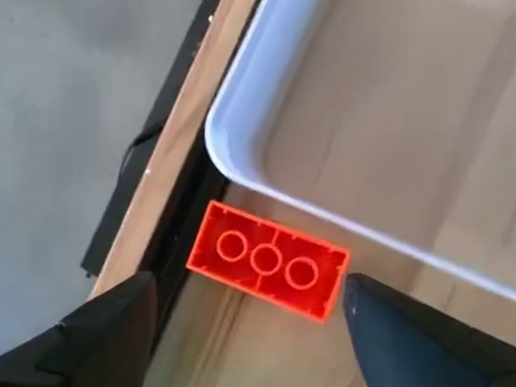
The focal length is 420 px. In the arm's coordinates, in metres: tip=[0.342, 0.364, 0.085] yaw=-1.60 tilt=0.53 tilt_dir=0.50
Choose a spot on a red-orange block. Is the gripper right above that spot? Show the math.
Red-orange block: pixel (275, 262)
Going straight down, the gripper lands at: (291, 283)
Error right in the picture ≈ -0.006 m
Error up in the picture ≈ 0.009 m
Picture right, in the arm's axes = (cos(yaw), sin(yaw)) = (cos(-1.60), sin(-1.60)) = (-0.029, -1.000)
Picture up, in the arm's axes = (-sin(yaw), cos(yaw)) = (1.000, -0.029)
Move = error right × picture right + error up × picture up = -0.006 × (-0.029, -1.000) + 0.009 × (1.000, -0.029) = (0.009, 0.006) m
New position = tip + move = (0.342, 0.364) + (0.009, 0.006) = (0.351, 0.370) m
Length of the move = √(0.009² + 0.006²) = 0.011 m
Lined up (within 0.02 m)? 0.011 < 0.02, so yes
